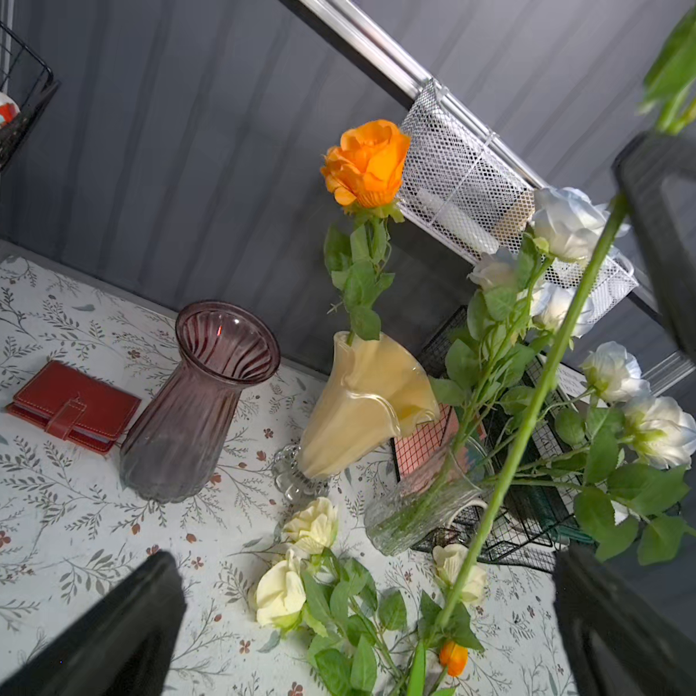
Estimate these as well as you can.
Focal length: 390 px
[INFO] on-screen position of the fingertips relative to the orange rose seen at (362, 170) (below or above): below
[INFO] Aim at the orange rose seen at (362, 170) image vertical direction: up
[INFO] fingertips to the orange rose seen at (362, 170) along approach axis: 28.2 cm
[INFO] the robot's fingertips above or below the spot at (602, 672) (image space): above
